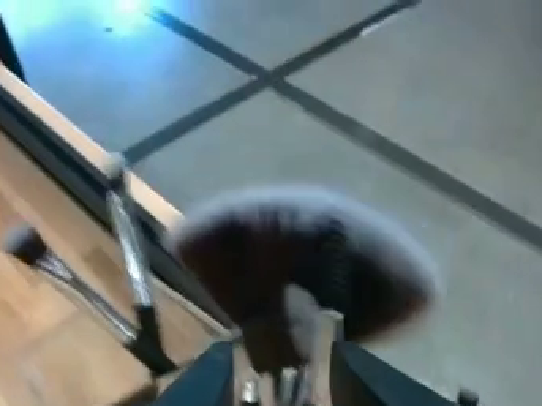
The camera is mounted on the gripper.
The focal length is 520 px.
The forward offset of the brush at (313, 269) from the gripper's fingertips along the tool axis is 1.1 inches.
